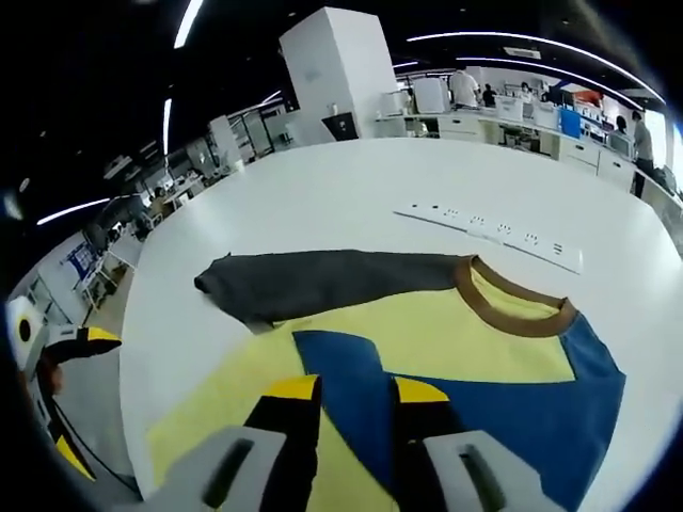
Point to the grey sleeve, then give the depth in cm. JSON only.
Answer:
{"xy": [320, 282], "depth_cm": 25.9}

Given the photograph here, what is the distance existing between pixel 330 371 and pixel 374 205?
296 millimetres

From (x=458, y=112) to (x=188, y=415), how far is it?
2571 mm

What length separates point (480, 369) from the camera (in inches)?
5.58

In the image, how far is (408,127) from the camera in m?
2.597

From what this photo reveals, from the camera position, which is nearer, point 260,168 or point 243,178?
point 243,178

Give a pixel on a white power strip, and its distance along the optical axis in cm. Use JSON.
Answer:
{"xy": [485, 226], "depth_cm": 26.9}

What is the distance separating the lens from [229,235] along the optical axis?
0.458 metres

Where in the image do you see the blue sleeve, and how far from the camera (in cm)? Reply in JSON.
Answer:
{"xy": [470, 395], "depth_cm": 13.0}

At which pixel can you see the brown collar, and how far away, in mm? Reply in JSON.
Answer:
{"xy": [513, 304], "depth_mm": 171}

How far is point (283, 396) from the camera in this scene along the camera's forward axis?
8.3cm

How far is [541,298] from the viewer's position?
0.540 feet

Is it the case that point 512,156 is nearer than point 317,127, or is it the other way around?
point 512,156

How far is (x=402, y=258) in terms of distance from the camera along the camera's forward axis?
25.7cm

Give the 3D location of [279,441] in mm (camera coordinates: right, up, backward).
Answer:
(-21, -49, -51)

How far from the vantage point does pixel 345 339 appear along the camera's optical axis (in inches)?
7.60

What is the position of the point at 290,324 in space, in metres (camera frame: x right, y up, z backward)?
(-0.062, -0.051, -0.219)

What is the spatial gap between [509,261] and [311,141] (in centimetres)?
188.1

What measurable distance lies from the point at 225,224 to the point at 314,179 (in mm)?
276

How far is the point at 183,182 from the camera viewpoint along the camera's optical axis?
12.093 feet
